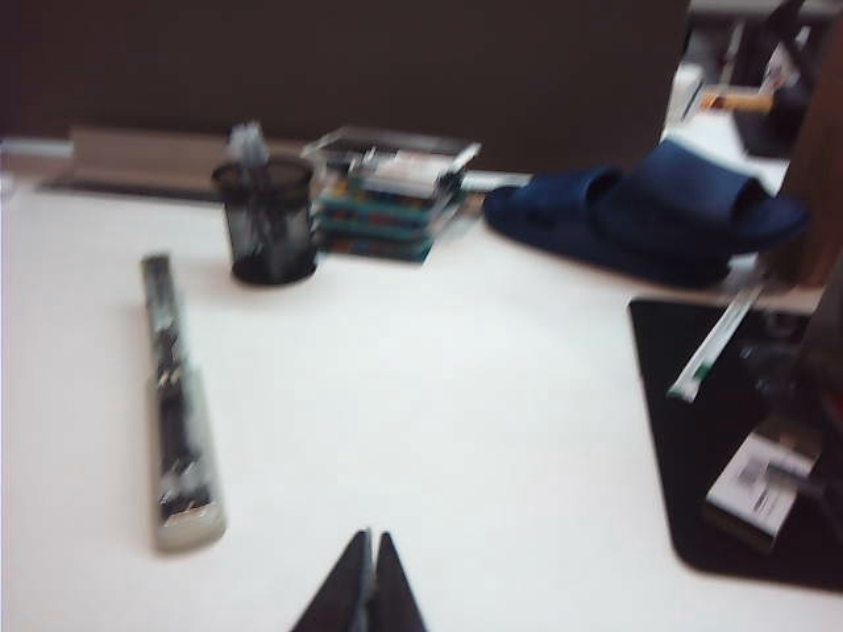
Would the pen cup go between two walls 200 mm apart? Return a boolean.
True
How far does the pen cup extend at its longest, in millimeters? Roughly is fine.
Approx. 111 mm.
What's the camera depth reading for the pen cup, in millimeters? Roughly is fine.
Approx. 530 mm.
